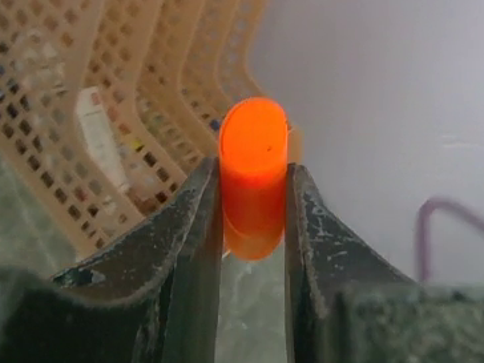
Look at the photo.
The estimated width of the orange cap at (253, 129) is 14 millimetres.
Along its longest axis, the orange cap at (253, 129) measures 38 millimetres.
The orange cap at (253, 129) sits 128 millimetres from the camera.
